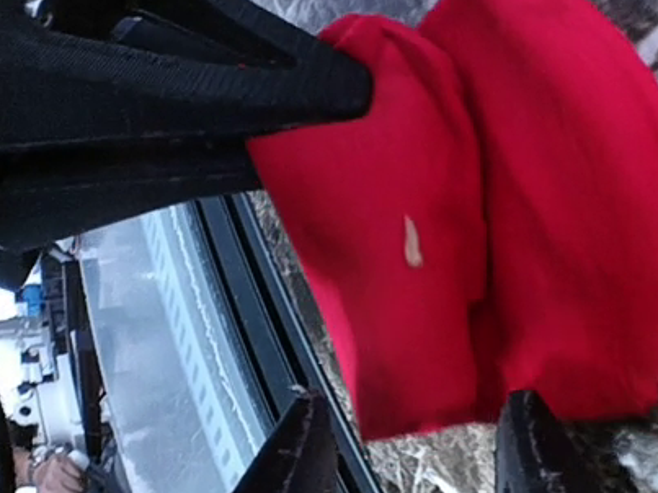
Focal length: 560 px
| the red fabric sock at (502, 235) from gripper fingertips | 0.032 m |
